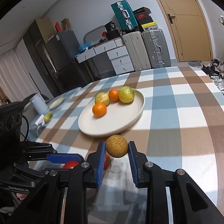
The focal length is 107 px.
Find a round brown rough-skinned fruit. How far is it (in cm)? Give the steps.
Position in the image: (116, 145)
Endpoints: (116, 134), (116, 158)
Size in the image = 158 − 134 = 24 px
Physical size ≈ 2.8 cm
Distance = focal length × physical size ÷ size in the image = 107 × 2.8 ÷ 24 = 12.5 cm
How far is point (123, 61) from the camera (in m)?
1.900
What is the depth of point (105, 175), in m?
0.183
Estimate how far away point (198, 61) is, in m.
1.851
